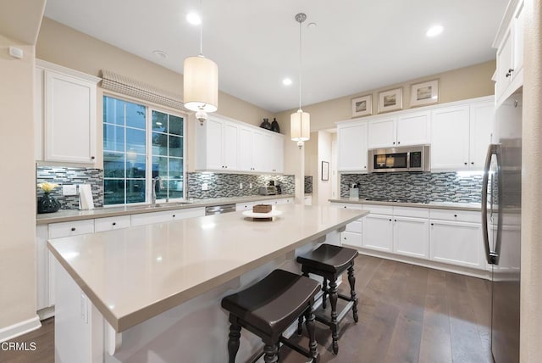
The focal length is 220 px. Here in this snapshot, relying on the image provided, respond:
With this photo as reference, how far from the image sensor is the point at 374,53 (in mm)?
2951

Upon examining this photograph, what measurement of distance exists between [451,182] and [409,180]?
57cm

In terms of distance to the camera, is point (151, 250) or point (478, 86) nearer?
point (151, 250)

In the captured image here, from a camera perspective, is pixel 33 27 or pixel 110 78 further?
pixel 110 78

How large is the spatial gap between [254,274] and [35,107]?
2592 mm

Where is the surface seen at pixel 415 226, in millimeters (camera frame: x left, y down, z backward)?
(-2151, 675, -3316)

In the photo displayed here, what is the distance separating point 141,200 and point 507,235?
3.80m

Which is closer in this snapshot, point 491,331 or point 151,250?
point 151,250

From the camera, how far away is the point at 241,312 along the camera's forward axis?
1073 mm

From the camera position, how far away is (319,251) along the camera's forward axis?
1.94m

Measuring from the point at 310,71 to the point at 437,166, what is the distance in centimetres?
240

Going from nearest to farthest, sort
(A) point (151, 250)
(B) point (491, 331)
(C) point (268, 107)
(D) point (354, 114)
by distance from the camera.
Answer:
(A) point (151, 250)
(B) point (491, 331)
(D) point (354, 114)
(C) point (268, 107)

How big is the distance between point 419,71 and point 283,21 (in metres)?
2.41

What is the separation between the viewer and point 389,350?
5.49 ft

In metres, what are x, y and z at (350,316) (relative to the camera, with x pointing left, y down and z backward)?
(-0.74, 1.27, -2.09)

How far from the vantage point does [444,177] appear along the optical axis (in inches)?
138

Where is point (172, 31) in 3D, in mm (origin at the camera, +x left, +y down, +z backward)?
(1121, -1698, -2529)

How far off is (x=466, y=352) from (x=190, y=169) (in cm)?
384

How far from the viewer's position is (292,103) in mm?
4863

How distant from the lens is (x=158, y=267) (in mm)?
818

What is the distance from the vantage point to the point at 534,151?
910 mm

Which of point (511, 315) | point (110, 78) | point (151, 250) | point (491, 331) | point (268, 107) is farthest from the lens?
point (268, 107)

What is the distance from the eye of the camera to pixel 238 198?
13.7 feet
